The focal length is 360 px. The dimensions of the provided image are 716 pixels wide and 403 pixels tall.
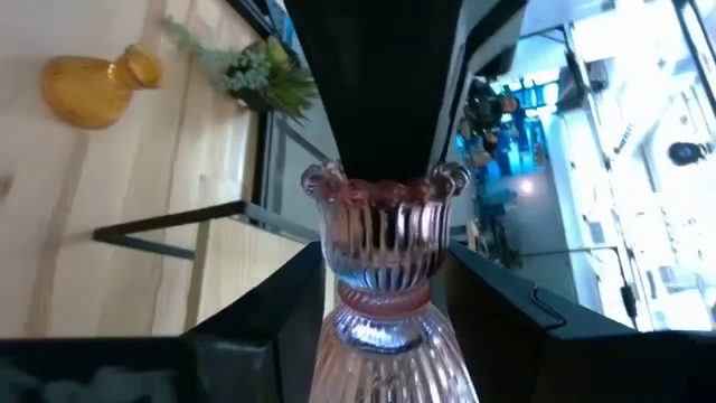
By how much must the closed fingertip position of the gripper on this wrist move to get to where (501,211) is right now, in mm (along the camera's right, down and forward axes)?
(1472, 107, 3587)

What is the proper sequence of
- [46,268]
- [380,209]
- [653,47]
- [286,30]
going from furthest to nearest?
[653,47] > [286,30] > [46,268] > [380,209]

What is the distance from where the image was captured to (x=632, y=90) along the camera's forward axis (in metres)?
3.504

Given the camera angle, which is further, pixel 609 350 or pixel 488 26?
pixel 488 26

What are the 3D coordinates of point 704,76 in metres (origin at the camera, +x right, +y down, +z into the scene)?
(3.028, -1.057, 3.136)

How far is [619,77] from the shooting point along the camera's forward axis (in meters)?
3.584

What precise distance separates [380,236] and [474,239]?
2.970m

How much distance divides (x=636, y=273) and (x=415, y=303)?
4.043 metres

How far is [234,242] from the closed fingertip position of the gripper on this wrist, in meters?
0.219

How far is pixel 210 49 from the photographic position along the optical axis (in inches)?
19.42

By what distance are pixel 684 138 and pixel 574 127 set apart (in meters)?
0.862

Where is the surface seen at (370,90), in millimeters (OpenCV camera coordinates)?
(3, -22, 74)

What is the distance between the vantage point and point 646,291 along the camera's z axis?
3172 mm

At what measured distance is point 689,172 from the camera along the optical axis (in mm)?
3130

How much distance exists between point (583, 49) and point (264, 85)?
433.0 cm

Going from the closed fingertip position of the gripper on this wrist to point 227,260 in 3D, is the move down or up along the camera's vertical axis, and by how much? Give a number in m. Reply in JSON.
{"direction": "down", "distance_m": 0.030}

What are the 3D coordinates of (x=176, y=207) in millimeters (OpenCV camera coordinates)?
(-208, 10, 420)

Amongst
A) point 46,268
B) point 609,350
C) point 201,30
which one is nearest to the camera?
point 609,350

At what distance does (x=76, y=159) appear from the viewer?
1.087ft

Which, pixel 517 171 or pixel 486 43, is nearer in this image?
pixel 486 43

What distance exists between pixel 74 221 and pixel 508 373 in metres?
0.377

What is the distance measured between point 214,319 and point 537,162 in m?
4.107

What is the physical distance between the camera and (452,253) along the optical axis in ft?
0.320

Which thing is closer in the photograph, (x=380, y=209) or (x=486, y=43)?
(x=380, y=209)

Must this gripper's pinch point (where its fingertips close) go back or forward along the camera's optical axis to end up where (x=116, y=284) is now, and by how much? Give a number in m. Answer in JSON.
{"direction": "forward", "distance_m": 0.237}

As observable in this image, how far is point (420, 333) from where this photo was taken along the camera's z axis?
0.098 meters

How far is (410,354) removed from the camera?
96 millimetres
